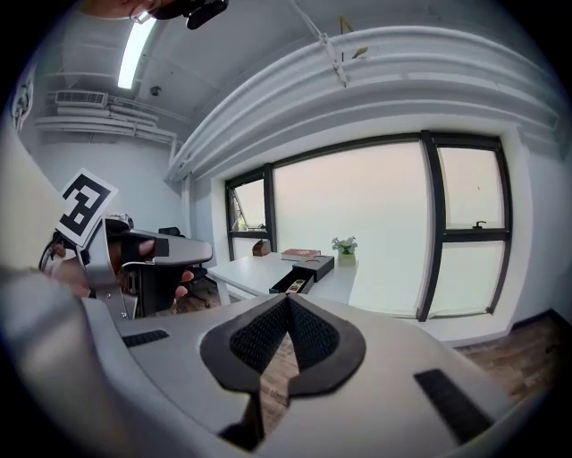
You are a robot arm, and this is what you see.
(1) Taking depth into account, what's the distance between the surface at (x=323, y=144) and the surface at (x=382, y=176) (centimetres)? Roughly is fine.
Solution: around 63 centimetres
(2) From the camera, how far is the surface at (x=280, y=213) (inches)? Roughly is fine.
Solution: around 65 inches
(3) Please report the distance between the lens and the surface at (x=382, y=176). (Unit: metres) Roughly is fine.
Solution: around 1.02 metres
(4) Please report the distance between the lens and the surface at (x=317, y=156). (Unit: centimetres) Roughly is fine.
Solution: around 132 centimetres
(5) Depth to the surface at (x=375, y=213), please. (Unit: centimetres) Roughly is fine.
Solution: around 108 centimetres
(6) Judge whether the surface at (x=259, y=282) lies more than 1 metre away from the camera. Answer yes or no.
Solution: no
